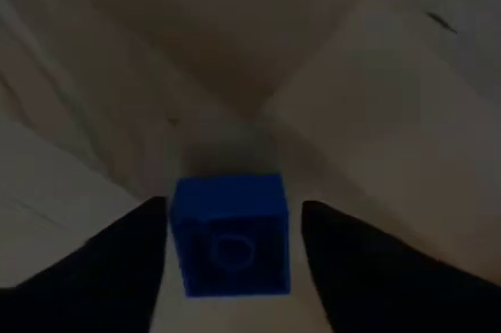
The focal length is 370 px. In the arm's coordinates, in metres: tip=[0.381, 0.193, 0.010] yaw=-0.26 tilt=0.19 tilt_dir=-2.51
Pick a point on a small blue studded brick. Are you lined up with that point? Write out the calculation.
Small blue studded brick: at (228, 240)
Spot straight below the gripper: (239, 210)
Error right in the picture ~ -0.003 m
Error up in the picture ~ -0.006 m
Picture right, in the arm's axes = (cos(yaw), sin(yaw)) = (cos(-0.26), sin(-0.26)) = (0.966, -0.257)
Picture up, in the arm's axes = (-sin(yaw), cos(yaw)) = (0.257, 0.966)
Move = error right * picture right + error up * picture up = -0.003 * (0.966, -0.257) + (-0.006) * (0.257, 0.966) = (-0.004, -0.005) m
Goal = tip + move = (0.381, 0.193) + (-0.004, -0.005) = (0.377, 0.188) m
Length of the move = sqrt((-0.004)**2 + (-0.005)**2) = 0.006 m
Lined up (within 0.02 m)? 0.006 < 0.02, so yes
